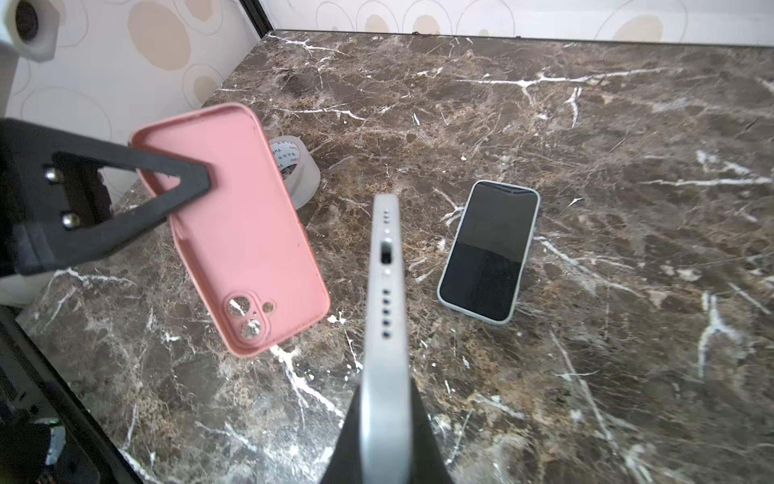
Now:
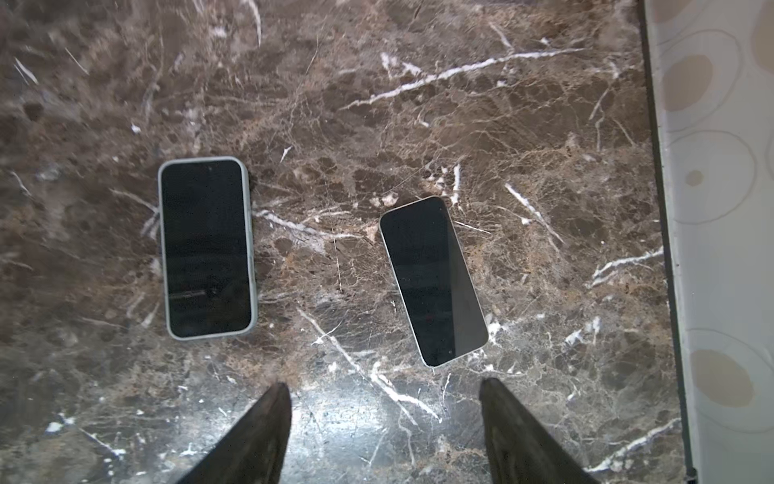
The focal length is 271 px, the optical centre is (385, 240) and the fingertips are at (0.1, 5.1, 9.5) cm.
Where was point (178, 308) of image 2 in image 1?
[449, 280]
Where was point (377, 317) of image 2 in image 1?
[648, 390]
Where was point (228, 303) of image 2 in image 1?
[490, 293]
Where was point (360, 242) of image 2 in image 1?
[640, 301]
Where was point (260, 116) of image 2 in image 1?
[559, 171]
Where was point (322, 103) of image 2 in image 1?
[621, 174]
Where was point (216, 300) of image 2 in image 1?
[482, 286]
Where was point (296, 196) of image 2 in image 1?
[575, 236]
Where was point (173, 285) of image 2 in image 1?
[453, 263]
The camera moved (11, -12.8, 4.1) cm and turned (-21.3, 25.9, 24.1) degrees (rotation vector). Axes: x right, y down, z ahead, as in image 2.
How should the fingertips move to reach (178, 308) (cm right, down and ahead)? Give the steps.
In image 1: (449, 280)
Lens distortion: small
With the camera's turn undone = (449, 280) rotated by (21.3, -25.9, -24.1) degrees = (316, 175)
Shift in x = 316 − 178 = 138 px
Pixels from centre = 316 − 385 = -69 px
Depth = (focal length × move right − pixels from centre × move ahead) / shift = (271 × 11 − (-69) × 4.1) / 138 = (2981 − (-282.9)) / 138 = 3263.9 / 138 = 23.7 cm
Right of the camera ≈ -18.2 cm
Down from the camera ≈ 5.5 cm
From the fingertips = (right, down, depth) − fingertips = (-18.2, 5.5, 23.7) − (0.1, 5.1, 9.5) = (-18.3, 0.4, 14.2) cm
Would the fingertips close on that exact spot? no
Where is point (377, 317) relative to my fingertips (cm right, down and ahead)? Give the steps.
In image 1: (648, 390)
Lens distortion: small
With the camera's turn undone = (648, 390) rotated by (21.3, -25.9, -24.1) degrees = (476, 195)
Shift in y = 195 − 317 = -122 px
Pixels from centre = 195 − 240 = -45 px
Depth = (focal length × move down − pixels from centre × move ahead) / shift = (271 × (-12.8) − (-45) × 4.1) / (-122) = (-3468.8 − (-184.5)) / (-122) = -3284.3 / (-122) = 26.9 cm
Right of the camera ≈ -0.8 cm
Down from the camera ≈ 7.1 cm
From the fingertips = (right, down, depth) − fingertips = (-0.8, 7.1, 26.9) − (0.1, 5.1, 9.5) = (-0.9, 2.0, 17.4) cm
Would the fingertips close on that exact spot? no
